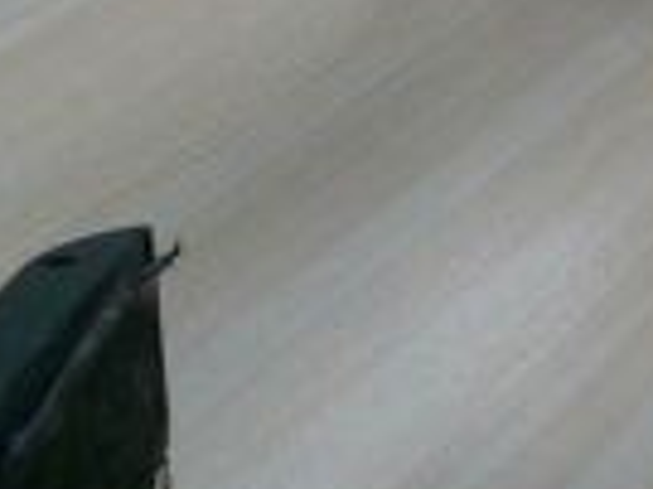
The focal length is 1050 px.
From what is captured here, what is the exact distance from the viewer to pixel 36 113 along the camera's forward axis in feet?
0.61

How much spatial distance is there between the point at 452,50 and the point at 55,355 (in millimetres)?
132

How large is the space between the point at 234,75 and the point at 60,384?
122 mm

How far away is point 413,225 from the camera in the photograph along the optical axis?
171 mm

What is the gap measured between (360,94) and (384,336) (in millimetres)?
50

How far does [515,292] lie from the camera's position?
0.16m

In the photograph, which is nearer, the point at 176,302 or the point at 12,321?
the point at 12,321

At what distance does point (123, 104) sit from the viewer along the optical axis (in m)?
0.19

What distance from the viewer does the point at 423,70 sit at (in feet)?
0.63

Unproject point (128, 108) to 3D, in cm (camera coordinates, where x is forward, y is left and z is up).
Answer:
(18.7, 3.4, 2.4)

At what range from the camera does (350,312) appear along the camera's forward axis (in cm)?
16.2

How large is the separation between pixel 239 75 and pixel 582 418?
87 millimetres

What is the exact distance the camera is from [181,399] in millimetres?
154

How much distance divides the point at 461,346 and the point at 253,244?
37mm

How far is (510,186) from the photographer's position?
0.17 meters

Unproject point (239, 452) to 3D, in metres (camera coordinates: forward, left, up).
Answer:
(0.149, 0.012, -0.029)

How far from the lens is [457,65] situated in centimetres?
19.2

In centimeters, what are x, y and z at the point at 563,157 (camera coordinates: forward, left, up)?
(17.9, -4.1, 1.5)

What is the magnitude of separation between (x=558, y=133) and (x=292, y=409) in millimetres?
69

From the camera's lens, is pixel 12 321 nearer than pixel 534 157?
Yes
